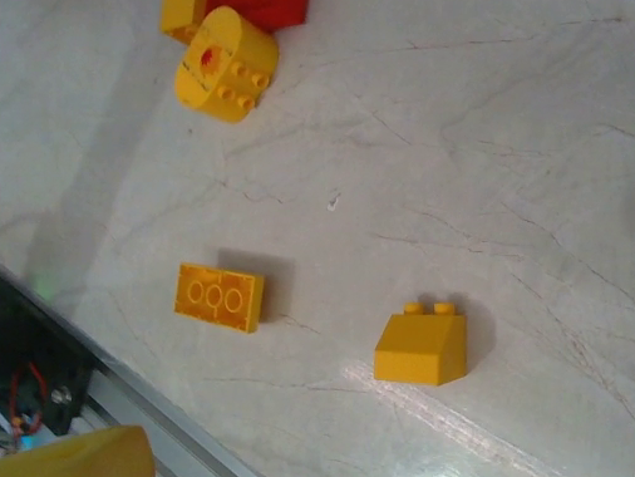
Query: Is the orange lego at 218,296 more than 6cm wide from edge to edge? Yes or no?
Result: no
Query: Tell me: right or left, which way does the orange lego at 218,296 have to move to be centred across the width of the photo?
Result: right
